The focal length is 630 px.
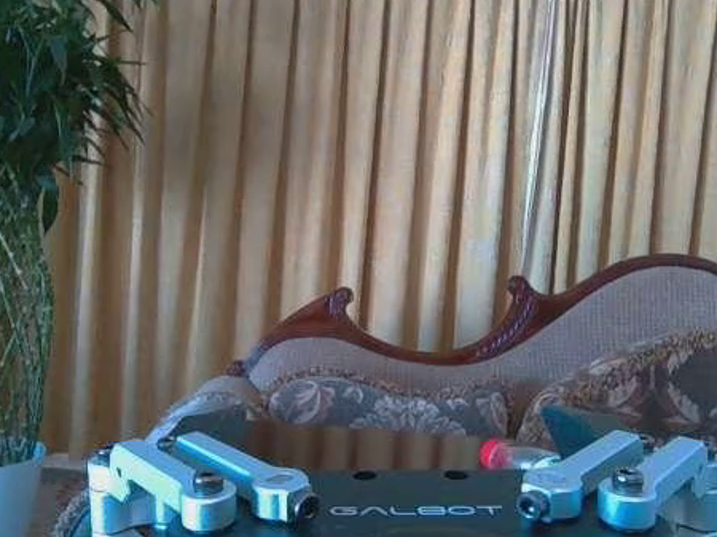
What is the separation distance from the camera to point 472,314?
2532 millimetres

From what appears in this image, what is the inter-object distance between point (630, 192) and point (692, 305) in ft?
2.486

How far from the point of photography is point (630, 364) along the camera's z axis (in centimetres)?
176.0

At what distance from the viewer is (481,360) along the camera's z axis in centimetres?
199.6

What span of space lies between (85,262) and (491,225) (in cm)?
163.3

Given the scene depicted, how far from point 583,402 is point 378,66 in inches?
59.60

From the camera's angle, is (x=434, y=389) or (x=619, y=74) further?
(x=619, y=74)

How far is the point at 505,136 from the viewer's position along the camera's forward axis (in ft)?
8.195

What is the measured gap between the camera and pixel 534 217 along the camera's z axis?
252.1 cm

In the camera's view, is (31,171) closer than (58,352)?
Yes

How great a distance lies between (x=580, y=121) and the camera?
2.536 m

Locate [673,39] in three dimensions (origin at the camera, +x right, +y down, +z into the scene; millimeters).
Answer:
(1284, -936, 2533)

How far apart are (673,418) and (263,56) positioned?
6.365 feet

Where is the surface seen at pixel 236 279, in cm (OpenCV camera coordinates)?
(-49.6, 4.6, 256.7)

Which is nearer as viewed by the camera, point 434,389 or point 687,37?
point 434,389

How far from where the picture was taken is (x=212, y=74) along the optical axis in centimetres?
250.5

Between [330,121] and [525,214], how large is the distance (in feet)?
2.836

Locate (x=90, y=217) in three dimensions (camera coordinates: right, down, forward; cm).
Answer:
(-107.5, -20.4, 251.7)

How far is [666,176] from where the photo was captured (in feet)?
8.391

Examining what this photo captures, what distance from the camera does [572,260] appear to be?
2567mm

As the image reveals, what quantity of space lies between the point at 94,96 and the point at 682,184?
2.233 metres
